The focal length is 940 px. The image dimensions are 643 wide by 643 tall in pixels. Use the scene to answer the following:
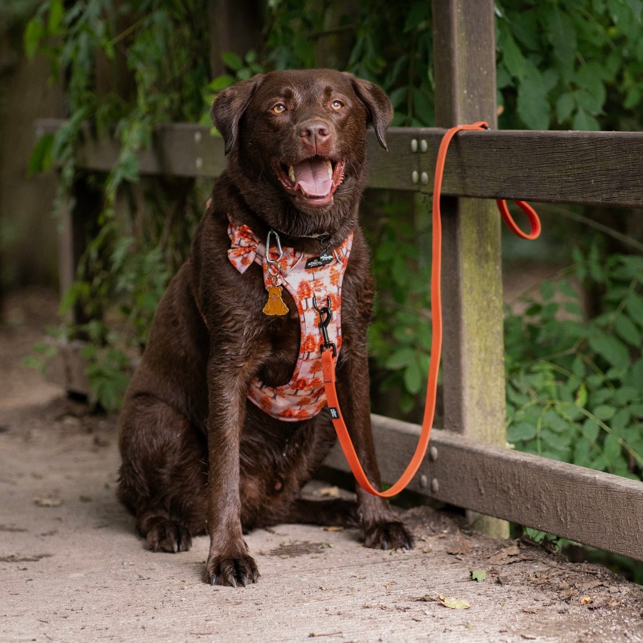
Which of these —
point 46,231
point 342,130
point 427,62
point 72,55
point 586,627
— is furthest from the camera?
point 46,231

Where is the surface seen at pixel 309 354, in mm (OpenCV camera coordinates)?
(-41, 114, 3209)

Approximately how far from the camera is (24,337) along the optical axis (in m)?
9.02

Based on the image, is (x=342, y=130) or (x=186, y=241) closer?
(x=342, y=130)

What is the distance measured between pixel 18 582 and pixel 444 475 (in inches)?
60.5

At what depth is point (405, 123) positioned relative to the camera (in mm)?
3912

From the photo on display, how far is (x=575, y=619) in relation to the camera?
262 cm

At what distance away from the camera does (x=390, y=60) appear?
14.8 ft

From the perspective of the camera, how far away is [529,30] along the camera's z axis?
388cm

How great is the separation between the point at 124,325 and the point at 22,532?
8.64ft

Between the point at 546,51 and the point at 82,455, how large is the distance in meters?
3.06

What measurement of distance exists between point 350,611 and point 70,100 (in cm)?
390

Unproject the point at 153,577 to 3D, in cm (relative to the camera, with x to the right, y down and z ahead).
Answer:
(-55, 84, 308)

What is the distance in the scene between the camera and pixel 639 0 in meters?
3.52

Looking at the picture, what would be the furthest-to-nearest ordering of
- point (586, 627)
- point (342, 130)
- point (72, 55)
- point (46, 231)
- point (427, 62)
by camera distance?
point (46, 231) > point (72, 55) > point (427, 62) > point (342, 130) > point (586, 627)

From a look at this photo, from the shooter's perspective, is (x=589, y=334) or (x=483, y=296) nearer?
(x=483, y=296)

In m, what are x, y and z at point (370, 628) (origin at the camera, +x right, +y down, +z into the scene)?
(0.13, 0.84, 2.58)

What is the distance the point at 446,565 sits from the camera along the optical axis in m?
3.11

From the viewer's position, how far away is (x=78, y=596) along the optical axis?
2.91 metres

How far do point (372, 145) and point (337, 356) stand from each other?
88cm

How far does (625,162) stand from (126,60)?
3714 mm

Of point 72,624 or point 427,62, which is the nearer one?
point 72,624

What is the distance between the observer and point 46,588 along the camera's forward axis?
2.99 metres
